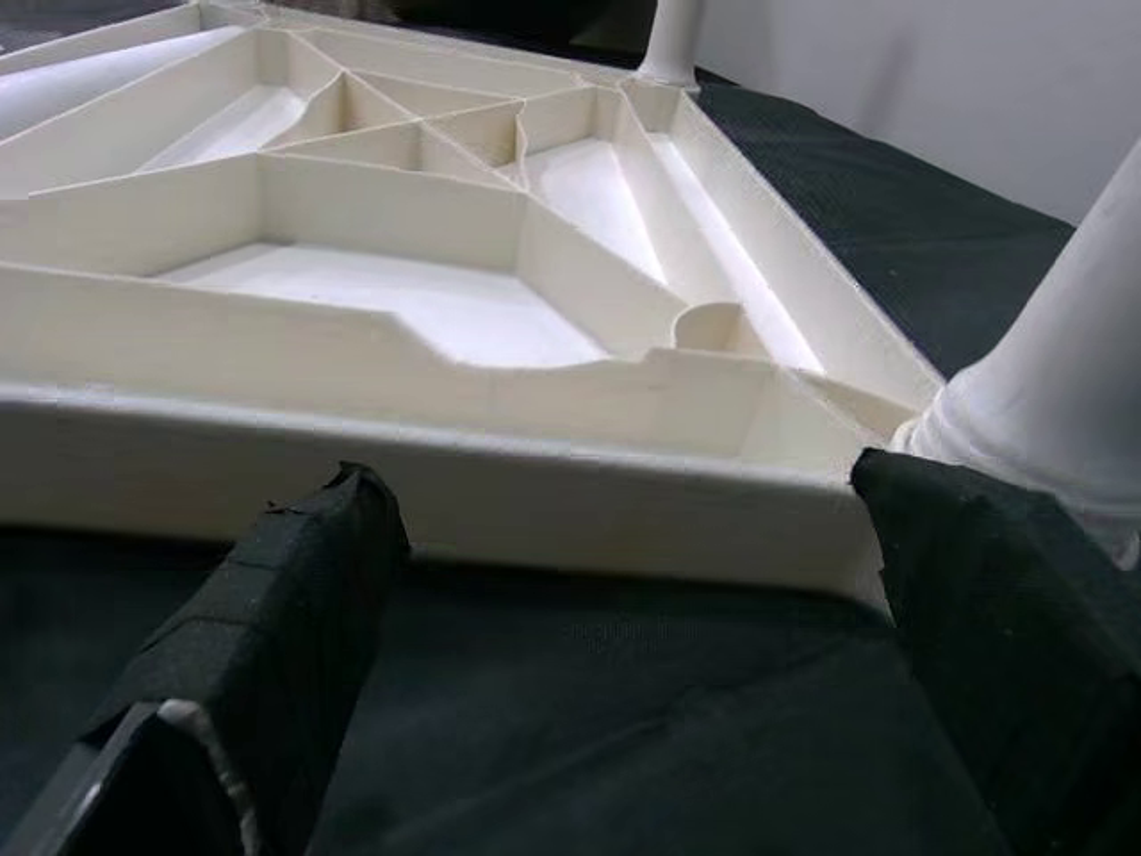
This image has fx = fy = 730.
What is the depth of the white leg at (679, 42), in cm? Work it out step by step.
True size ~ 3.2 cm
Opposite edges: (650, 40), (697, 44)
Apparent size = sqrt((697 - 650)**2 + (44 - 40)**2) = 47 px
Depth = focal length * true size / apparent size = 730 * 3.2 / 47 = 49.7 cm
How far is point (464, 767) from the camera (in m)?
0.117
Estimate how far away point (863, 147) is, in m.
0.644
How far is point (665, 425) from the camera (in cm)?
17.0
